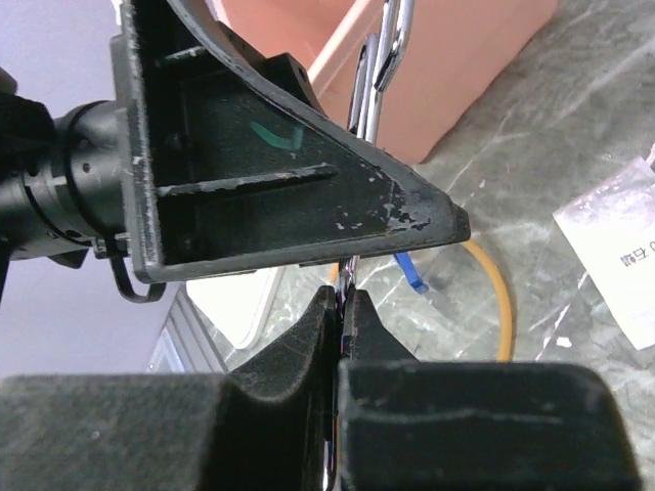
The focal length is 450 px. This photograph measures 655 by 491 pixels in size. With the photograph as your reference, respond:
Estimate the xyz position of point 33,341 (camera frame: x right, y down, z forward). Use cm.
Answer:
(-40.4, 13.2, 64.4)

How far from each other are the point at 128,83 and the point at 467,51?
0.24 m

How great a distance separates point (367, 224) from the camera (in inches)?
4.73

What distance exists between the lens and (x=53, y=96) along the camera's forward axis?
1.772 ft

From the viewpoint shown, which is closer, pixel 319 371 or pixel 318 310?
pixel 319 371

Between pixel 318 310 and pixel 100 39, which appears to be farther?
pixel 100 39

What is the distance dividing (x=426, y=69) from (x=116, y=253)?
217 mm

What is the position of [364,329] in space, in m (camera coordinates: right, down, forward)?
(0.009, 0.020, 0.103)

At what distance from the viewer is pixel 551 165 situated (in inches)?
11.30

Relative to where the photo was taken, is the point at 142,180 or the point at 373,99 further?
the point at 373,99

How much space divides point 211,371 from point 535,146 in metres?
0.47

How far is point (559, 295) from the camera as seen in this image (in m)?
0.27

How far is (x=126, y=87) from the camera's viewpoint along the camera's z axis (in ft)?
0.42

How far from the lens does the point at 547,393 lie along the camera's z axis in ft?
0.10

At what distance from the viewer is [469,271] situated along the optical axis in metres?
0.32

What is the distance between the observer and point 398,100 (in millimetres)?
300

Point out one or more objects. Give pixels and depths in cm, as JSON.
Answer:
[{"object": "white packet", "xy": [651, 268], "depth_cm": 22.5}, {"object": "amber tubing", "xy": [504, 297], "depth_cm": 28.7}]

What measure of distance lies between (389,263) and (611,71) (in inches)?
8.46
